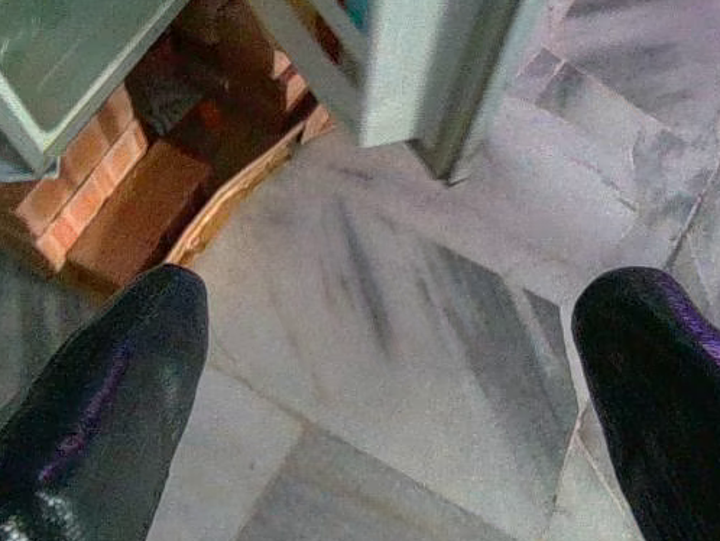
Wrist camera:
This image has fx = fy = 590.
greater camera distance (the point at (x=64, y=269), the point at (x=140, y=104)): The point at (x=140, y=104).
the marble floor at (x=461, y=372) depth value: 79.6 cm.
the point at (x=709, y=414) or the point at (x=347, y=402) in front: The point at (x=709, y=414).
the point at (x=382, y=530) distance to camera: 70.5 cm.
lens-to-point at (x=577, y=446) distance: 76.8 cm.
the point at (x=221, y=430) camera distance: 73.4 cm.
range the marble floor at (x=461, y=372) to the point at (x=577, y=446): 17.5 cm.
